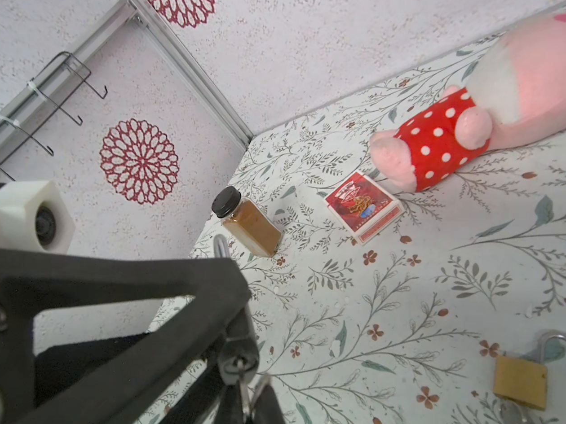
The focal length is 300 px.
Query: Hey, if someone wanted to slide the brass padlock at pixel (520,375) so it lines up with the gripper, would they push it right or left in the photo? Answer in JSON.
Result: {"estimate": "left"}
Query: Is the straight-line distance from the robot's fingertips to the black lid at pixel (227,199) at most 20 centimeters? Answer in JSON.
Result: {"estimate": false}
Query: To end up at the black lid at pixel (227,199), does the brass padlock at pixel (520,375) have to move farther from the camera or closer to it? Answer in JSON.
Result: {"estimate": "farther"}
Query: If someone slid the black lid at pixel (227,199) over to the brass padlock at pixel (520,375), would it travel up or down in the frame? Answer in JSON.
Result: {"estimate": "down"}
